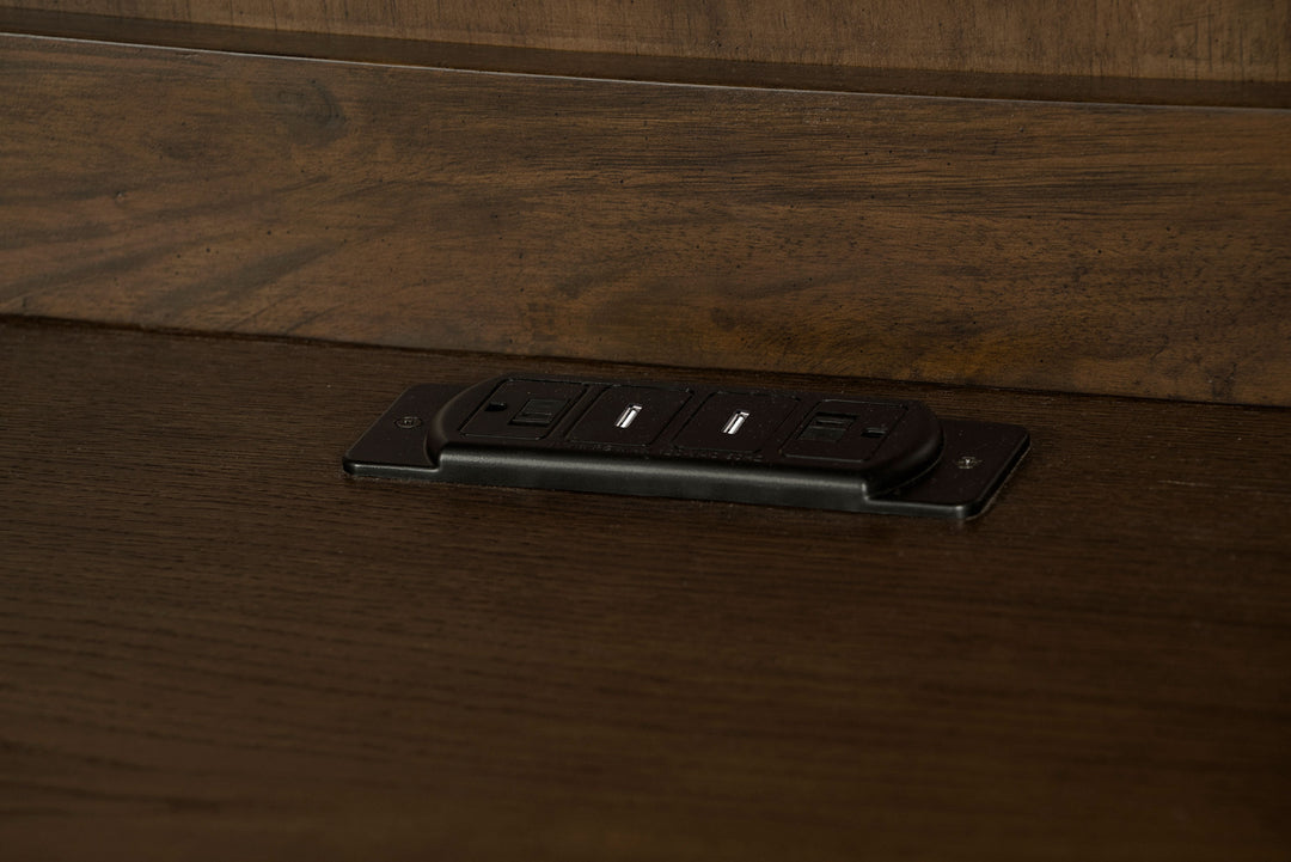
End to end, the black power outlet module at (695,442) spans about 19.0 cm.
